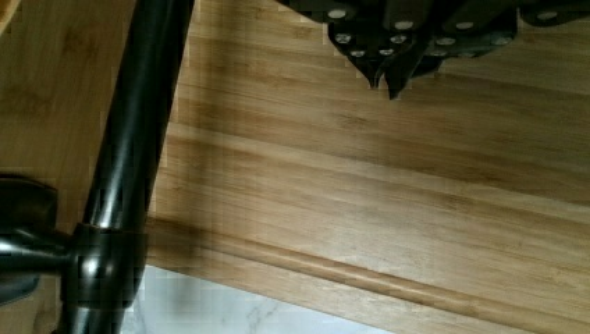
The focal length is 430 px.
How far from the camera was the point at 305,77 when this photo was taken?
0.753ft

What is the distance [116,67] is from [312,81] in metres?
0.106

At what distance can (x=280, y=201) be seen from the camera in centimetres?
22.3

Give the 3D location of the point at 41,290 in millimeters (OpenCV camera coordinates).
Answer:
(-121, 59, 200)

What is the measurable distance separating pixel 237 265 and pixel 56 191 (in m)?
0.092

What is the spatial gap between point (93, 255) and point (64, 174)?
0.069 meters

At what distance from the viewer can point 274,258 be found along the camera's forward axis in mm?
219

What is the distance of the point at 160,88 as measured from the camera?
169 millimetres

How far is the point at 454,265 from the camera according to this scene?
20.0 centimetres

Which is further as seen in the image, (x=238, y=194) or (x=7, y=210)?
(x=238, y=194)

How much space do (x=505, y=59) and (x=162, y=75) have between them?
15.9 centimetres

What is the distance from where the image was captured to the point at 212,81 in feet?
0.790

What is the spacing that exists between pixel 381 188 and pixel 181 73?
5.12 inches

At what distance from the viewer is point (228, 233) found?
0.227 meters

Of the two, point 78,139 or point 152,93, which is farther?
point 78,139

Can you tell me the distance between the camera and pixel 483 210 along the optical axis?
7.90 inches

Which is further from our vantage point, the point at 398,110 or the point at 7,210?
the point at 398,110

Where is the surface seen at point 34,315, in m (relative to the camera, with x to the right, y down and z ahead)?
(-0.124, 0.071, 0.199)

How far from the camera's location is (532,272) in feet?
0.631

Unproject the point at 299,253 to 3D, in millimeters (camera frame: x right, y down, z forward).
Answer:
(-1, 46, 217)

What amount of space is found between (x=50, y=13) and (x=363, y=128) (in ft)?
0.496
